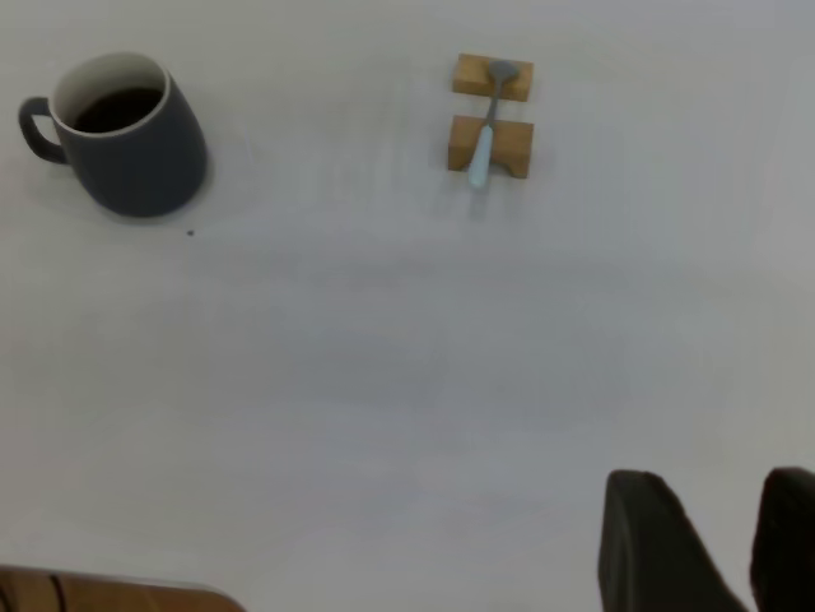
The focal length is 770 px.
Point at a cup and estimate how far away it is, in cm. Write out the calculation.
Position in the image: (135, 148)
Endpoints: (74, 173), (184, 99)
Apparent size = sqrt((184 - 74)^2 + (173 - 99)^2) = 133 px
True size ≈ 9.0 cm
Distance = focal length * true size / apparent size = 770 * 9.0 / 133 = 52.1 cm
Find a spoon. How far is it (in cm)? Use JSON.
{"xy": [483, 153], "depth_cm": 56.0}
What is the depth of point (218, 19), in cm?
66.4
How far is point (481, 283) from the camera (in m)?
0.539
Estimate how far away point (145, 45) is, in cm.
65.1
